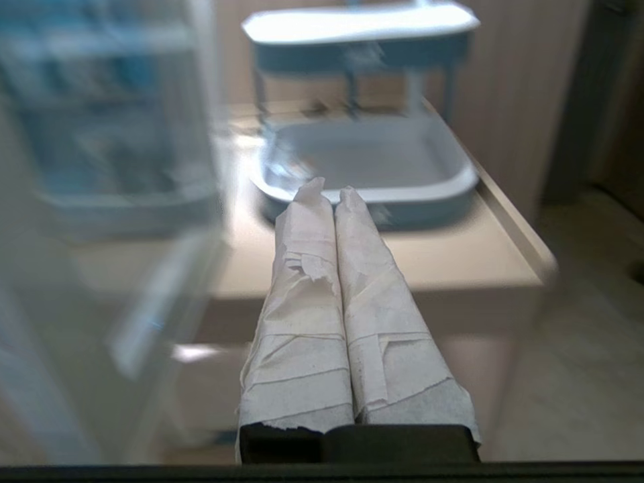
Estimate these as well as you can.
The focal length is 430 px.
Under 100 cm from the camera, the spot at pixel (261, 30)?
yes
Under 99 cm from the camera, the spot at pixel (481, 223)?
yes
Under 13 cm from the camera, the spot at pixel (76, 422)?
no
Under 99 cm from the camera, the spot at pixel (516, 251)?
yes
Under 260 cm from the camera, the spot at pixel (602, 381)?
yes
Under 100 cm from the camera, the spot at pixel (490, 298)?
yes
